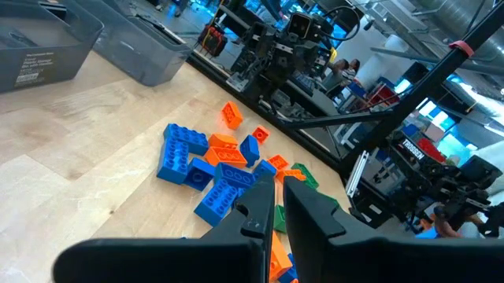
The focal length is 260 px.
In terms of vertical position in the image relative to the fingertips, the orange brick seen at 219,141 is further up.
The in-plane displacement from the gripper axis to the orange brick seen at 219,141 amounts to 68 mm left and 83 mm down.
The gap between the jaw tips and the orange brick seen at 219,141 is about 315 mm.
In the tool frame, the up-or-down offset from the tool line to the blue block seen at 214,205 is 119 mm down.
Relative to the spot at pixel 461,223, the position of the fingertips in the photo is higher.
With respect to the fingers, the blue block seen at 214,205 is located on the left.
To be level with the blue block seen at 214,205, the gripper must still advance 165 mm.
